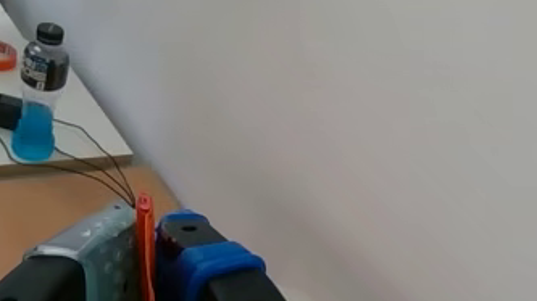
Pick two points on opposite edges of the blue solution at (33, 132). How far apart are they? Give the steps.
True size ~ 9.2 cm
Endpoints: (33, 103), (33, 160)
Size in pixels = 160 - 103 = 57 px
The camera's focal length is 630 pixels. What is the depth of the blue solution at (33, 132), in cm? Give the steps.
Depth = focal length * true size / size in pixels = 630 * 9.2 / 57 = 101.7 cm
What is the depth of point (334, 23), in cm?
75.1
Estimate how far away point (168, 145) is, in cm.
108.8
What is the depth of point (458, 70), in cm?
63.2
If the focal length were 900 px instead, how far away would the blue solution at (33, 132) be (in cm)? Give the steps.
Depth = focal length * true size / size in pixels = 900 * 9.2 / 57 = 145.3 cm
